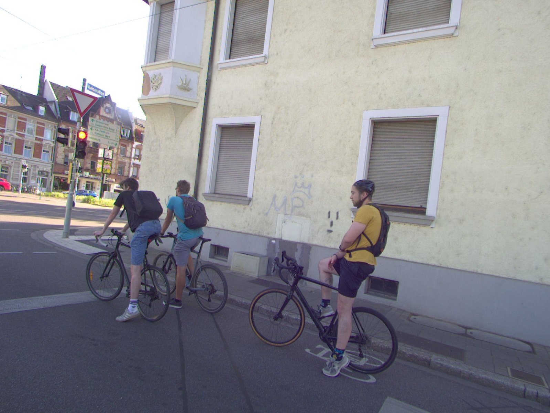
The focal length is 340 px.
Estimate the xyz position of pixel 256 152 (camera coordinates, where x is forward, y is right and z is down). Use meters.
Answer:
(8.17, -0.45, -1.24)

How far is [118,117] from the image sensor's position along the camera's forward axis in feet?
218

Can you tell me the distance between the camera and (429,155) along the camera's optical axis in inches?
248

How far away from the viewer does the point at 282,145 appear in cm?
777

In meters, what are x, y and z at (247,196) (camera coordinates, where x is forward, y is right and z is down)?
(8.36, -0.68, -0.24)

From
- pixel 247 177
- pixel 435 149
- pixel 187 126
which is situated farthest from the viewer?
pixel 187 126

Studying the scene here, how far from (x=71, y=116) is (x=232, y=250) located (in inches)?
2600

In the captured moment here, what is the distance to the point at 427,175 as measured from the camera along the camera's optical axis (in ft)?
20.9

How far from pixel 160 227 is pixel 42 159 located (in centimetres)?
6193

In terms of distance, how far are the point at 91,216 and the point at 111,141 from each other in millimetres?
10555

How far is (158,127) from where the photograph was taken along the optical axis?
9948 millimetres

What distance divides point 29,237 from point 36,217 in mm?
6717

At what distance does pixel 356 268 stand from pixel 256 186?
4939 mm

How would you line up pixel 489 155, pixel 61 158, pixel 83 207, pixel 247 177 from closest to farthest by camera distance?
pixel 489 155 < pixel 247 177 < pixel 83 207 < pixel 61 158

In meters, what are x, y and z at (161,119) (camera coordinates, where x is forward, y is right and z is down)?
(9.82, -3.29, -2.39)

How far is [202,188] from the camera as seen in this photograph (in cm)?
900

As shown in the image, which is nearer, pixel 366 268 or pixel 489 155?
pixel 366 268

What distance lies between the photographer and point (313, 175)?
7.39m

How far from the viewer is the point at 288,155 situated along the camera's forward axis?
7719 mm

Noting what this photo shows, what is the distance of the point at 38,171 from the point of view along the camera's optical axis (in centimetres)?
5259

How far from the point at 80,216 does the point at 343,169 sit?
16.8 meters

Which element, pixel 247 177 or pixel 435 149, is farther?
pixel 247 177

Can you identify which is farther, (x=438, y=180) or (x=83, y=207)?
(x=83, y=207)
